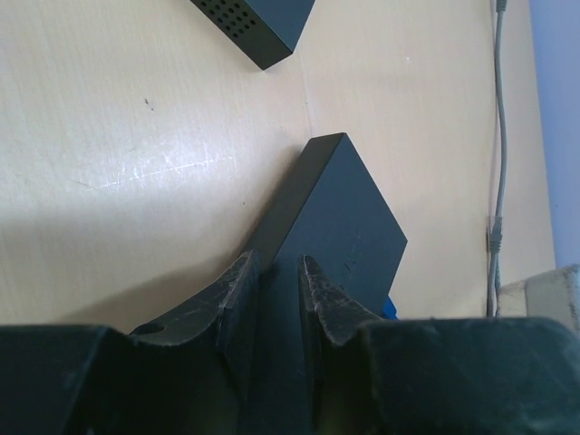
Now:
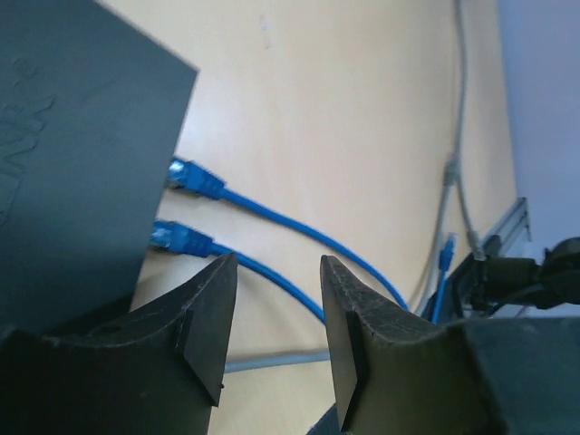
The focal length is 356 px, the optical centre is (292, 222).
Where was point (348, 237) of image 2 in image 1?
hidden
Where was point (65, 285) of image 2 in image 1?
moved
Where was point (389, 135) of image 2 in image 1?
[428, 238]
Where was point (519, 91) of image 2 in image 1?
[559, 163]
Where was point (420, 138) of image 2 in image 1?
[458, 233]
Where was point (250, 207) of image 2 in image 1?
hidden
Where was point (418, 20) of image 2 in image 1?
[459, 114]
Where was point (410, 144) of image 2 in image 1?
[449, 242]
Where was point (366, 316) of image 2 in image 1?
on the gripper
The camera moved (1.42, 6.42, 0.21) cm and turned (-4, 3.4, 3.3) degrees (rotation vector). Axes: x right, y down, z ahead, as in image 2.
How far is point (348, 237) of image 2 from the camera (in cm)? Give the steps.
Match in image 1: hidden, so can't triangulate
Depth by eye ≈ 26.8 cm
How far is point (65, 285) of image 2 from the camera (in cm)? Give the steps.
Match in image 1: it moved, so can't triangulate
Depth by eye ≈ 11.2 cm
